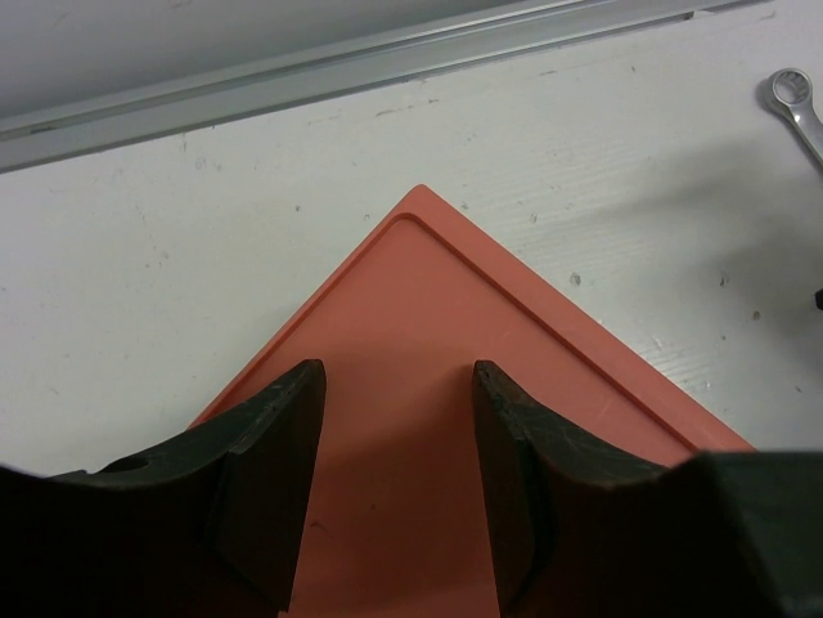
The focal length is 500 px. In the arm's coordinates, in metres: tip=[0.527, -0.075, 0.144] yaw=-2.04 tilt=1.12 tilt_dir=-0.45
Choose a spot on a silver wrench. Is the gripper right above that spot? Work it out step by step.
Silver wrench: pixel (787, 93)
Going straight down, the gripper lands at: (395, 372)
Offset right in the picture ~ 0.247 m
Offset up in the picture ~ 0.200 m
Picture right, in the arm's axes = (cos(yaw), sin(yaw)) = (cos(-2.04), sin(-2.04)) = (-0.452, -0.892)
Picture up, in the arm's axes = (-sin(yaw), cos(yaw)) = (0.892, -0.452)
Move = offset right * picture right + offset up * picture up = 0.247 * (-0.452, -0.892) + 0.200 * (0.892, -0.452) = (0.067, -0.311) m
New position = tip + move = (0.527, -0.075) + (0.067, -0.311) = (0.594, -0.386) m
Length of the move = sqrt(0.067**2 + (-0.311)**2) = 0.318 m
Lined up (within 0.02 m)? 0.318 >= 0.02, so no
